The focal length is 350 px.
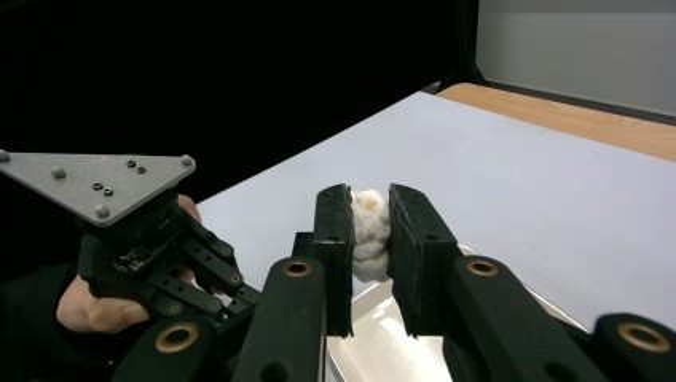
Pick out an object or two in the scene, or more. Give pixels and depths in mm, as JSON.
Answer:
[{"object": "white marshmallow", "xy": [369, 231], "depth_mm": 96}]

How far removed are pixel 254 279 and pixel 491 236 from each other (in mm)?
247

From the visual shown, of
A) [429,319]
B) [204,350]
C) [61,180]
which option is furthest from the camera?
[61,180]

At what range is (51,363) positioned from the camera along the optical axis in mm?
258

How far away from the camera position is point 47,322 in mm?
248

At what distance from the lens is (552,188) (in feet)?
1.158

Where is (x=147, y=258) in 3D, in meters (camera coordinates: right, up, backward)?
(-0.118, -0.042, -0.214)

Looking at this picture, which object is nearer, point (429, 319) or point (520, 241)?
point (429, 319)

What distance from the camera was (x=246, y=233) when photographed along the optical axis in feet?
1.468

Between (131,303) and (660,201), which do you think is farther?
(660,201)

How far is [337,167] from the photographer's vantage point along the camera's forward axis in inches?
20.13

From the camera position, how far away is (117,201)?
178mm

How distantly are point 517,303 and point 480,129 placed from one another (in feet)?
1.538

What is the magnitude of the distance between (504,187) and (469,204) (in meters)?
0.046

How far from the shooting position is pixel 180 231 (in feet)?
0.764

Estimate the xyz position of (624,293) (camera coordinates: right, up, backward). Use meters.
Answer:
(0.210, -0.074, -0.250)

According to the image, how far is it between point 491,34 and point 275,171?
1.565 meters

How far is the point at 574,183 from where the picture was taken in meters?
0.349
